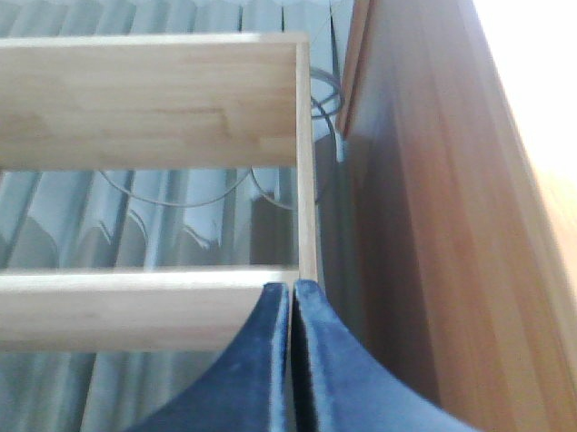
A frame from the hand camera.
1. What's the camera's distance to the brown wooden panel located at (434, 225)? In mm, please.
approx. 469 mm
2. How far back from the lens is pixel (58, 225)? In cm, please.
approx. 92.9 cm
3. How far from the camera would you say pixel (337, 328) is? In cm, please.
approx. 9.1 cm
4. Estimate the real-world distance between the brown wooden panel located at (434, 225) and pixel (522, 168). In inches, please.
approx. 7.5 in
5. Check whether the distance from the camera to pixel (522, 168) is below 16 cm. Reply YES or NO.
NO
